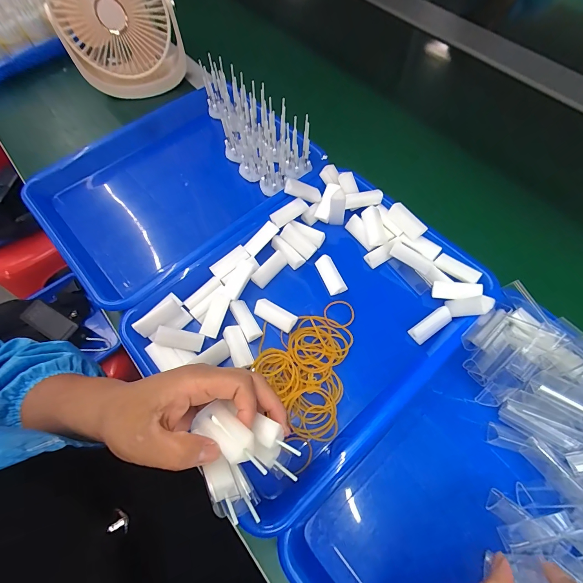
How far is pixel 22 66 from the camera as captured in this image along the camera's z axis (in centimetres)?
48.7

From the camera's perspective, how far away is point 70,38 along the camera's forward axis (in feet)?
1.305

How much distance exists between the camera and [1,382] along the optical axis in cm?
26.0

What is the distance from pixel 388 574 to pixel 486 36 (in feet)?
4.995

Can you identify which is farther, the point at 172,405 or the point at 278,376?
the point at 278,376

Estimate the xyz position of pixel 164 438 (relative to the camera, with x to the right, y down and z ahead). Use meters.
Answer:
(-0.077, 0.089, 0.181)

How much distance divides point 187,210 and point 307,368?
0.853 feet

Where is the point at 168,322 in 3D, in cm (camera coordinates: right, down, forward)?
(-12.6, 3.2, 30.7)

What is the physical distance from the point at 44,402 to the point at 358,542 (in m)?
0.284

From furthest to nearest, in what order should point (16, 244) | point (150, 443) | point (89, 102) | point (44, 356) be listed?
point (16, 244) > point (89, 102) > point (44, 356) > point (150, 443)

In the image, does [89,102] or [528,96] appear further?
[528,96]

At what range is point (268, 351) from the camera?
0.304 meters

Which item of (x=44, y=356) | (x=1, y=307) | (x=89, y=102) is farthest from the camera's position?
(x=1, y=307)

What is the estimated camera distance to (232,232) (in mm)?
345

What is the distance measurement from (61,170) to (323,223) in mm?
349

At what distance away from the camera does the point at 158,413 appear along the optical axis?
19.6 cm

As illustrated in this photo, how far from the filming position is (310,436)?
0.276 meters

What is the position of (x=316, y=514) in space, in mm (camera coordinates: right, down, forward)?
(21, 191, 255)

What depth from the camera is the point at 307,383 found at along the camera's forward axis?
0.937 ft

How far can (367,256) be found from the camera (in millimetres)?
344

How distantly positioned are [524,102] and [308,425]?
165.8 centimetres

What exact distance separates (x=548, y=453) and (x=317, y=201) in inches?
13.19

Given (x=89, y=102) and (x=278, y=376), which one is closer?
(x=278, y=376)
